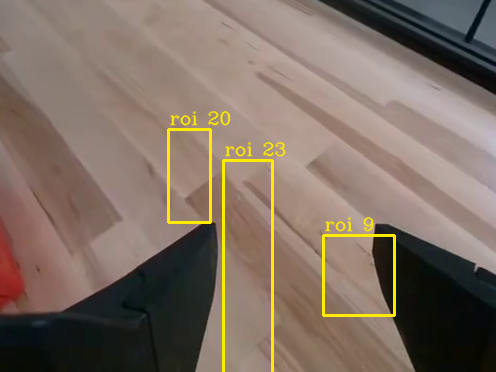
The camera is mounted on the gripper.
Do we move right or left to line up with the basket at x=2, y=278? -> left
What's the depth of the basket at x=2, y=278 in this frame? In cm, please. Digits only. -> 21.6
